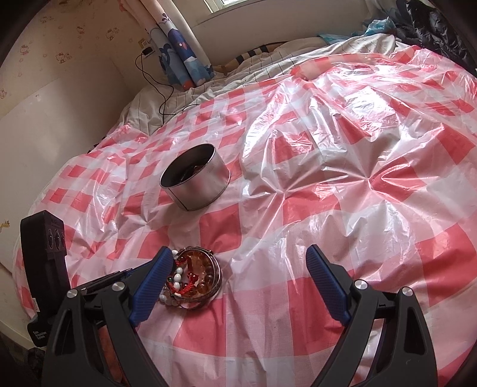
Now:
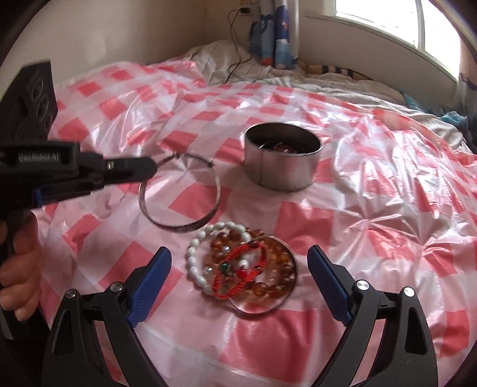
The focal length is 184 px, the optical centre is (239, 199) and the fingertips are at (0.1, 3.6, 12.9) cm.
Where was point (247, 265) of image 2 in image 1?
[180, 276]
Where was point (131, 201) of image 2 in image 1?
[117, 264]
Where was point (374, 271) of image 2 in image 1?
[279, 242]
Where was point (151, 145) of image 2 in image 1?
[119, 216]
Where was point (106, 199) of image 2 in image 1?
[104, 270]
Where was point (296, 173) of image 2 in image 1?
[206, 187]
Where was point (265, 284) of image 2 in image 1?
[196, 285]
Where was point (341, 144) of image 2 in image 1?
[251, 130]
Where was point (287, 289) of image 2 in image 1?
[211, 284]
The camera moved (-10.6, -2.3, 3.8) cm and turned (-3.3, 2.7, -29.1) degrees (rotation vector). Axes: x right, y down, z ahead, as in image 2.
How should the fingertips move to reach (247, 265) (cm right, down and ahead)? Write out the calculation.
In image 1: (180, 276)
Lens distortion: too large to triangulate
Depth by eye ~ 13.7 cm
Right of the camera ~ 0.7 cm
Down from the camera ~ 5.1 cm
Offset = (right, down, depth) - fingertips = (0.7, 5.1, 13.7) - (0.1, 3.6, 12.9) = (0.6, 1.5, 0.8) cm
Between the fingers? maybe
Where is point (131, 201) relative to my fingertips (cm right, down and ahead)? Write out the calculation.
In image 1: (117, 264)
Lens distortion: too large to triangulate
Depth by eye ~ 19.4 cm
Right of the camera ~ -13.0 cm
Down from the camera ~ 0.2 cm
Offset = (right, down, depth) - fingertips = (-13.0, 0.2, 19.4) - (0.1, 3.6, 12.9) = (-13.1, -3.4, 6.5) cm
Between the fingers? no
